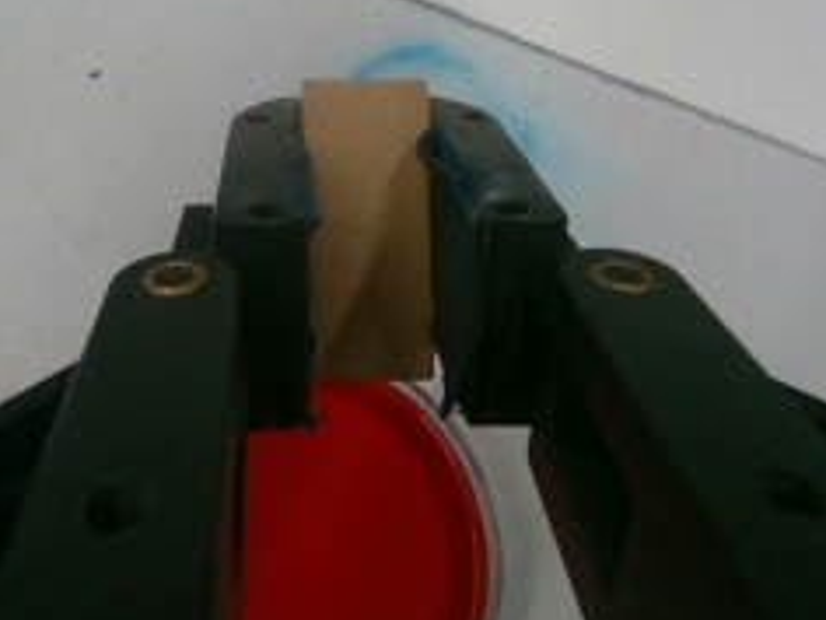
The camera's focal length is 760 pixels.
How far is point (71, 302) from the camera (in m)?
0.170
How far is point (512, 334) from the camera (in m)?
0.084
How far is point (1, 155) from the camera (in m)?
0.182
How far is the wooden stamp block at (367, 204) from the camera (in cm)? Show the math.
True size ≈ 4.0 cm
Edge pixels: (365, 81), (371, 378)
Size in pixels = √((371 − 365)² + (378 − 81)²) = 297 px
Depth = focal length × true size / size in pixels = 760 × 4.0 / 297 = 10.2 cm
